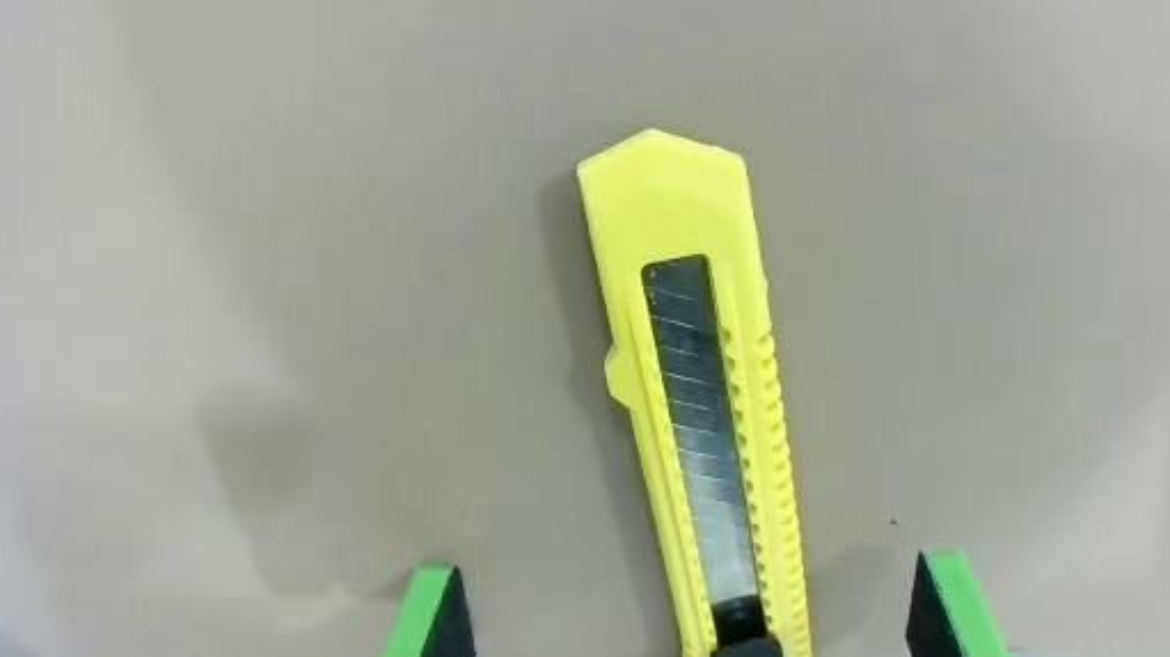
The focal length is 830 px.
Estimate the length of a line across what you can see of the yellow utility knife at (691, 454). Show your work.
Actual size ≈ 2.4 cm
Edge pixels: (641, 461), (786, 443)
Apparent size = √((786 − 641)² + (461 − 443)²) = 146 px
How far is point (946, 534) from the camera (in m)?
0.16
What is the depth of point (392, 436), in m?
0.13
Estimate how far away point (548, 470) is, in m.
0.14
